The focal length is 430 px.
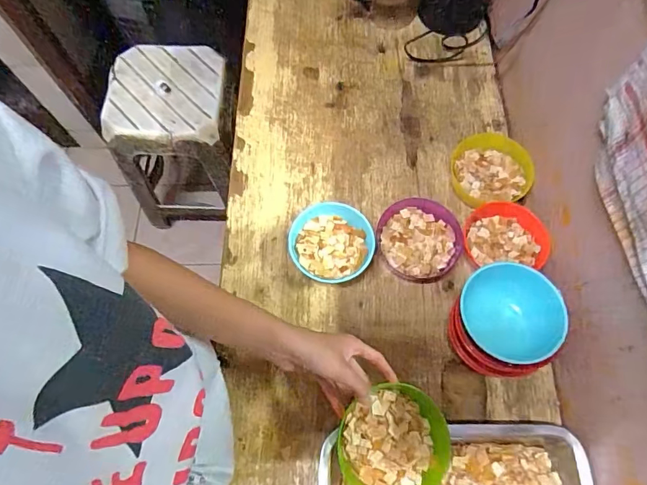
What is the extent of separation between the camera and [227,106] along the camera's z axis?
107.2 cm

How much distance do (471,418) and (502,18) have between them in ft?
2.381

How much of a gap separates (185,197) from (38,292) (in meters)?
1.349

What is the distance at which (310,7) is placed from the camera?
81.9 cm

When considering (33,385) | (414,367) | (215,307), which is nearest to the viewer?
(33,385)

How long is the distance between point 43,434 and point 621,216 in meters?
0.486

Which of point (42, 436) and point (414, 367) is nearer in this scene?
point (42, 436)

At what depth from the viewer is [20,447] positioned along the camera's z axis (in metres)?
0.210

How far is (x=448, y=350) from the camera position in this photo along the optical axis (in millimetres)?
559

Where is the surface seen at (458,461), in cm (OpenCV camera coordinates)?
(15.6, 25.3, 49.7)

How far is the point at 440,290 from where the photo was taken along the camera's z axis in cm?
61.0

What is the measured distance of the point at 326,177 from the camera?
67.1 centimetres

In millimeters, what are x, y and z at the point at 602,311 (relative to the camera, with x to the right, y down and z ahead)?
(303, 75, 465)

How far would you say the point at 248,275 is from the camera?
23.75 inches

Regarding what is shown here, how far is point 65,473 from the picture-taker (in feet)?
0.760

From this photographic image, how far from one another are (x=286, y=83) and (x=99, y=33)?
743mm

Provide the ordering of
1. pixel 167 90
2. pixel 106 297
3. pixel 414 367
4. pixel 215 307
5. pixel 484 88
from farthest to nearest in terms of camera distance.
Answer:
pixel 167 90, pixel 484 88, pixel 414 367, pixel 215 307, pixel 106 297

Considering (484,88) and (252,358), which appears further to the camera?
(484,88)

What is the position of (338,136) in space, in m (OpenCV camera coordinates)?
(0.025, -0.172, 0.699)

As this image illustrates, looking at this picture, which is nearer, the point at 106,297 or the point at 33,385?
the point at 33,385

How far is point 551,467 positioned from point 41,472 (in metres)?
0.526

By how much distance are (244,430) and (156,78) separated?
913mm

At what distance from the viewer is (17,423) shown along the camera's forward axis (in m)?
0.209
